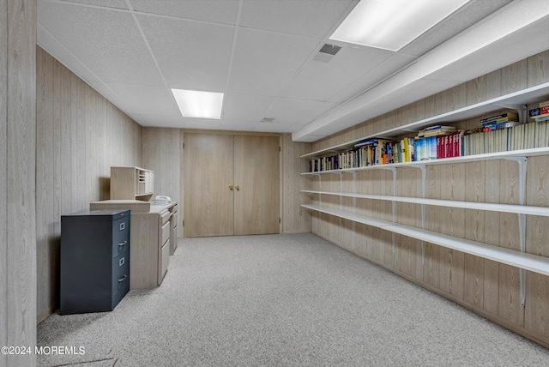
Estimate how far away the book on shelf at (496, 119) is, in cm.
182.5
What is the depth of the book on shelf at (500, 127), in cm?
184.2
